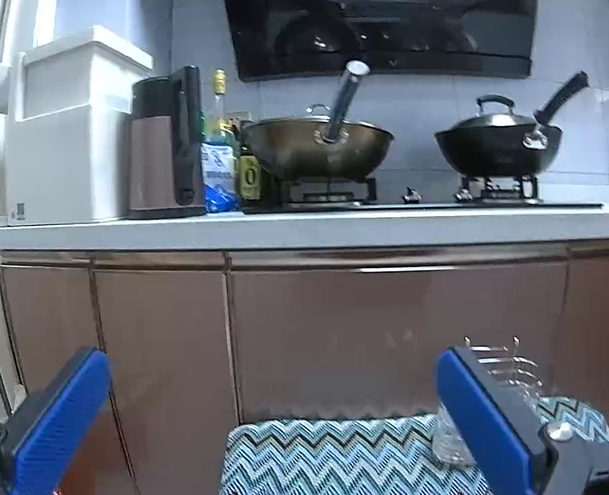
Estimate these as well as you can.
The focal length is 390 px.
How much distance separates the camera from the point at column 273, row 382 (centimeters)? Just the number. Answer: 62.3
Could you figure out which of the point at column 179, row 448 and the point at column 550, row 404 is farther away? Answer: point at column 179, row 448
Is the point at column 219, row 199 in front of the point at column 474, row 292, as seen from the camera? Answer: No
Between the point at column 273, row 382 and the point at column 294, row 238, how far is it (centimeters)? Just the number. Answer: 24.5
What's the distance to the point at column 280, row 132 from the camera position (centimeters)? Just the number. Answer: 73.2
How far from the camera would you say the point at column 294, row 238 is (centimeters)? Just the number. Answer: 57.6
From the point at column 550, row 404, how far is the point at column 280, row 132 (centimeters)? Just the number. Answer: 71.4
